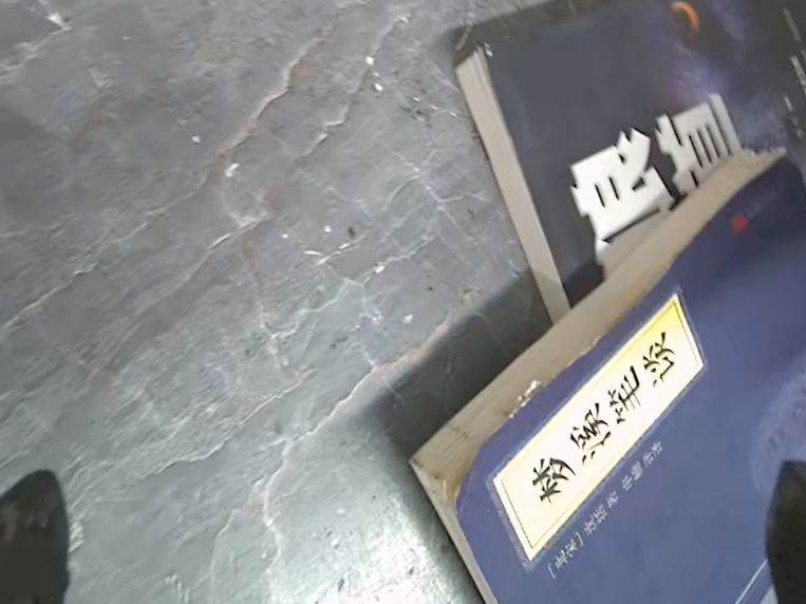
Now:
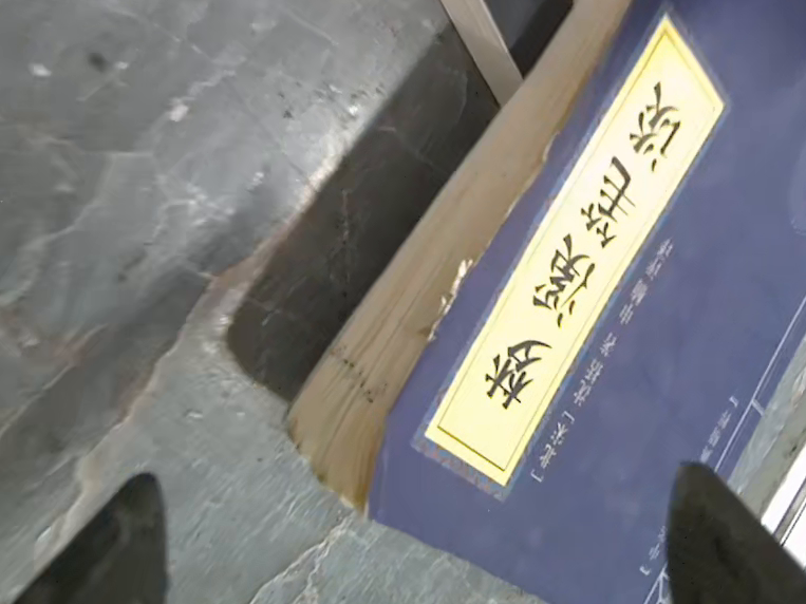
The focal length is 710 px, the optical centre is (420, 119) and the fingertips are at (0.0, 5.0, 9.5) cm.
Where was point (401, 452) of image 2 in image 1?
[479, 482]
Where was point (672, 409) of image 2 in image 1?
[652, 588]
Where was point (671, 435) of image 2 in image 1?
out of view
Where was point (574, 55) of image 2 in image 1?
[616, 296]
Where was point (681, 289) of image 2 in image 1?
[666, 488]
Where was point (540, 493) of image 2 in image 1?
[552, 586]
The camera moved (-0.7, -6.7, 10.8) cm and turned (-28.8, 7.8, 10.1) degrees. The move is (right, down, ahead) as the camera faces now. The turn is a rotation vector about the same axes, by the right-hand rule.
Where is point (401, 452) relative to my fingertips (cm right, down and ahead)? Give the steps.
Match in image 1: (479, 482)
Lens distortion: small
Without the rotation = (479, 482) rotated by (28.8, -7.8, -10.1) degrees = (406, 92)
Disparity in y = 92 - 452 = -360 px
Pixels from centre = 92 - 119 = -27 px
Depth = (focal length * move down - pixels from centre * move ahead) / disparity = (710 * (-6.7) - (-27) * 10.8) / (-360) = (-4757 - (-291.6)) / (-360) = -4465.4 / (-360) = 12.4 cm
Right of the camera ~ -0.3 cm
Down from the camera ~ 5.5 cm
From the fingertips = (right, down, depth) - fingertips = (-0.3, 5.5, 12.4) - (0.0, 5.0, 9.5) = (-0.3, 0.5, 2.9) cm
Would the fingertips close on that exact spot? no
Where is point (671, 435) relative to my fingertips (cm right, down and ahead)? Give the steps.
Match in image 1: out of view, so can't triangulate
Estimated depth ~ 17.3 cm
Right of the camera ~ 6.1 cm
Down from the camera ~ 7.2 cm
From the fingertips = (right, down, depth) - fingertips = (6.1, 7.2, 17.3) - (0.0, 5.0, 9.5) = (6.1, 2.2, 7.8) cm
Would the fingertips close on that exact spot? no
